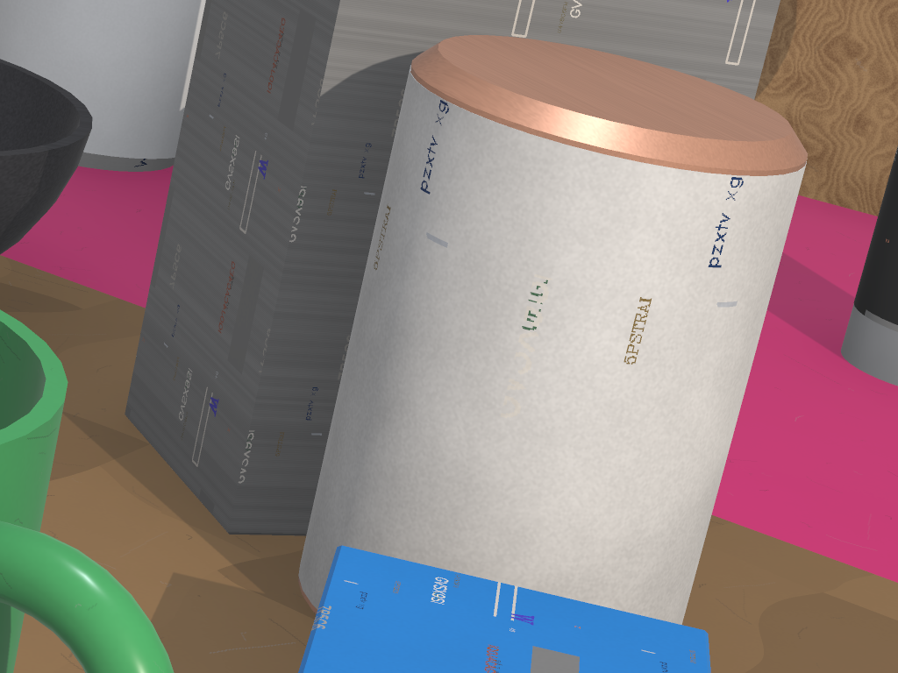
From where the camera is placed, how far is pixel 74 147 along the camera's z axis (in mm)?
594

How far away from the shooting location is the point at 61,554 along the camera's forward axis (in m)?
0.32

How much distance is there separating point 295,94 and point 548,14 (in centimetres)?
5.2

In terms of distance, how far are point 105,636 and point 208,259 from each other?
226 millimetres

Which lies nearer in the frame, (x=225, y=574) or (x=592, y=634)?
(x=592, y=634)

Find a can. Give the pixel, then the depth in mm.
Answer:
(555, 322), 441 mm

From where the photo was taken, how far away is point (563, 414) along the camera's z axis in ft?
1.46

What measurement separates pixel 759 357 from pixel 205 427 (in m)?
0.24

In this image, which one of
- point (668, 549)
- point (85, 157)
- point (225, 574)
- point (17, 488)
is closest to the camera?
point (17, 488)

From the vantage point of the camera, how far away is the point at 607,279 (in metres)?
0.44

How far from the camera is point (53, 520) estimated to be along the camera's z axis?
1.650ft

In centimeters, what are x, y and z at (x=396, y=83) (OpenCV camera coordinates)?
(-1.0, -4.9, 49.5)

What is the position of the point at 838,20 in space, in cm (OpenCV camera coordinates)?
(14.1, -11.5, 93.2)

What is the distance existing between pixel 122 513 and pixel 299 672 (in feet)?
0.42

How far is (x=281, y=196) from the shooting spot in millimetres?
501

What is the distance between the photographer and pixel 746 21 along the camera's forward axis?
0.53 m

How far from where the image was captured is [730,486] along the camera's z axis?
61.4cm

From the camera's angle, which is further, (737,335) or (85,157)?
(85,157)
